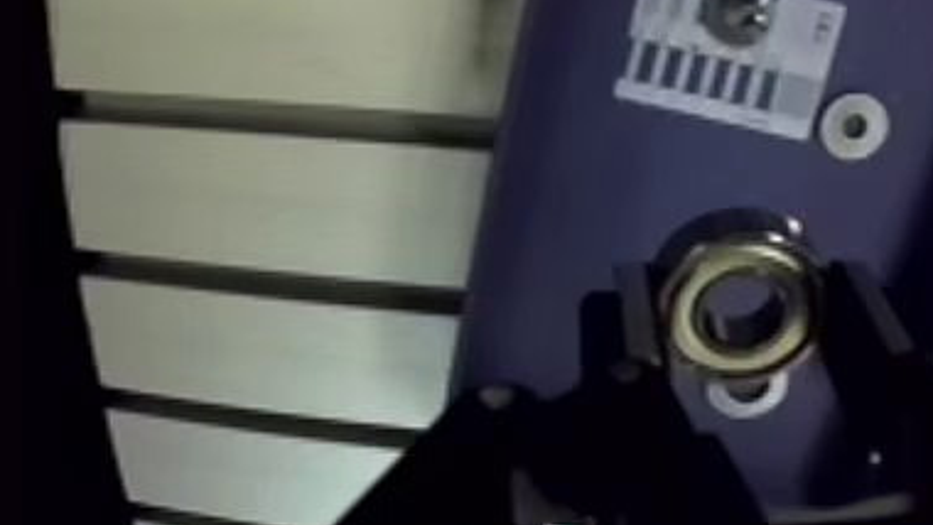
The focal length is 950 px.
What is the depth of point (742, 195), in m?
0.239
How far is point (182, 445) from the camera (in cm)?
28.4
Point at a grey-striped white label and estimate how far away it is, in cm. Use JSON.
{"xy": [752, 87], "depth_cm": 22.7}
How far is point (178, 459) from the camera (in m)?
0.287
